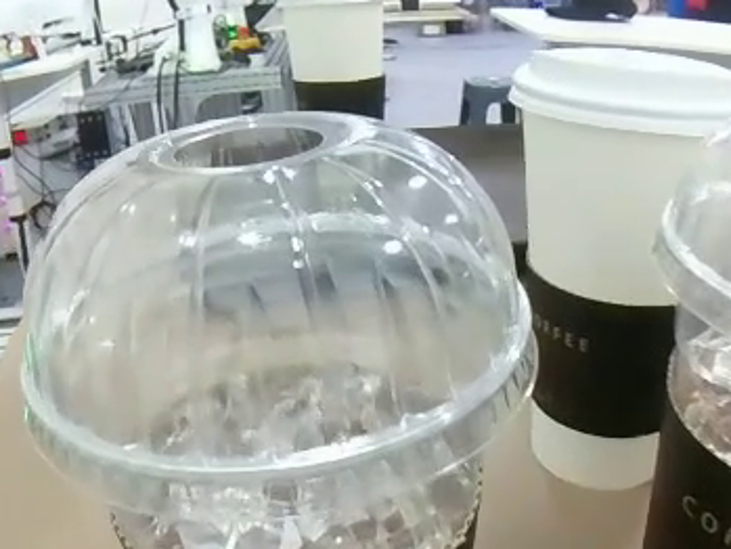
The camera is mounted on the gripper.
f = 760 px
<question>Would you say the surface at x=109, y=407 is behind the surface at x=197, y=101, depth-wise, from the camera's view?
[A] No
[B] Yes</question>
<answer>[A] No</answer>
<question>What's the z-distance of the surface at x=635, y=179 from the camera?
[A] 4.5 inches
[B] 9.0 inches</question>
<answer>[B] 9.0 inches</answer>
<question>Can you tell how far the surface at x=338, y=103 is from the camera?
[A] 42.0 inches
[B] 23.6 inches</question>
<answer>[B] 23.6 inches</answer>
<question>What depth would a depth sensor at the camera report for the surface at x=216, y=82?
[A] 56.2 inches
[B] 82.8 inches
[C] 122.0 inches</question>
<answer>[B] 82.8 inches</answer>
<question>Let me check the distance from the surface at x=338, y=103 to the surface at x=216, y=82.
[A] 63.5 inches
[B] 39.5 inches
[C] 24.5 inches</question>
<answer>[A] 63.5 inches</answer>
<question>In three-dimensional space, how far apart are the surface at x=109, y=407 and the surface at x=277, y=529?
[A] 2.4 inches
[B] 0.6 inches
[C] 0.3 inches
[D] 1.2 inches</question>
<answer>[D] 1.2 inches</answer>
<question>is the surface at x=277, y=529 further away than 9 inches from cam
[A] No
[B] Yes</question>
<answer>[A] No</answer>
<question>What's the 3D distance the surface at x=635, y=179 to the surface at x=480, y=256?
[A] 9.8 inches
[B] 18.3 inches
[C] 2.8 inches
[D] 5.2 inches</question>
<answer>[D] 5.2 inches</answer>
